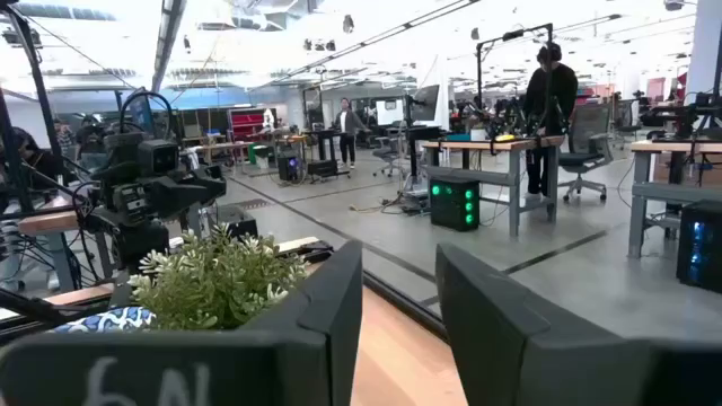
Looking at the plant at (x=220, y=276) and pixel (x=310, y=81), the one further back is pixel (x=310, y=81).
